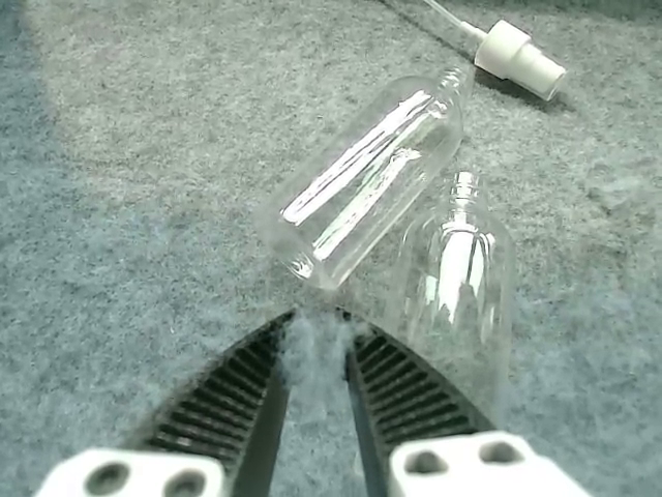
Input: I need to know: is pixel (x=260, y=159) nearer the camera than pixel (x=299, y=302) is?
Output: No
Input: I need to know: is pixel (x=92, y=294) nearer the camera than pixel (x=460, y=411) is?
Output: No
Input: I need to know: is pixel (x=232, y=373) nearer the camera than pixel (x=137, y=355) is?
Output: Yes
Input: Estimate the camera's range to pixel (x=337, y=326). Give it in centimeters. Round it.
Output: About 12 centimetres
